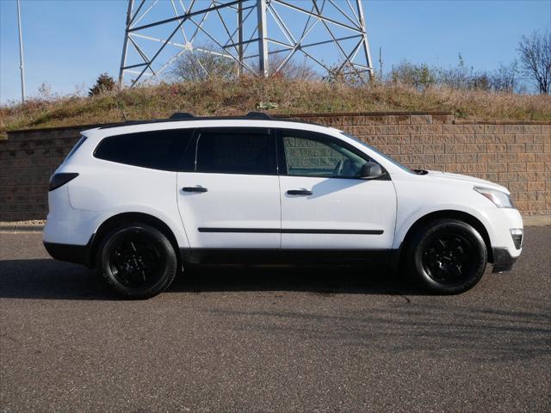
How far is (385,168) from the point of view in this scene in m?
6.22

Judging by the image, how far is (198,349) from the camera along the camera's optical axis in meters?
4.59

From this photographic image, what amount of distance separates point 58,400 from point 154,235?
255cm

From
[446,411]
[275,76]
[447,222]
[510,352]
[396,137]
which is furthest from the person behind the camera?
[275,76]

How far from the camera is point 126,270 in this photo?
6152 millimetres

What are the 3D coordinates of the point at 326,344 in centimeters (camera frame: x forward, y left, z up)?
(468, -42, -113)

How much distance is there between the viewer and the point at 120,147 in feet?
20.8

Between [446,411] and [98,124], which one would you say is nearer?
[446,411]

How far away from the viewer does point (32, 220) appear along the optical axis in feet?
43.4

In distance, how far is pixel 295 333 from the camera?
16.3 feet

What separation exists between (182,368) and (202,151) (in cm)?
276

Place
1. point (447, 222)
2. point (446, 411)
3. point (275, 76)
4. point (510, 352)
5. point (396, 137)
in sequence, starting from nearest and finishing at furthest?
point (446, 411)
point (510, 352)
point (447, 222)
point (396, 137)
point (275, 76)

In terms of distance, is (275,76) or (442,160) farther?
(275,76)

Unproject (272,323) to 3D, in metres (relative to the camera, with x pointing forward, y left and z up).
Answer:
(5.28, 0.03, -1.08)

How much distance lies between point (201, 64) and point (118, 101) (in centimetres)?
429

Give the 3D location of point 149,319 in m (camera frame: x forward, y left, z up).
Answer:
(5.45, 1.20, -1.08)

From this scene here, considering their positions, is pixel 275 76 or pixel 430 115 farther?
pixel 275 76

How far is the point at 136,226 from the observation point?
20.0 feet

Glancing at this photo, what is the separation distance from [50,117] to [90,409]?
13.7 meters

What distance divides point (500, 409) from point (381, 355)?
1076 mm

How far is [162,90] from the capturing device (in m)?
15.8

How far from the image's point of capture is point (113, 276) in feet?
20.0

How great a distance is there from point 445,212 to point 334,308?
1.61 m
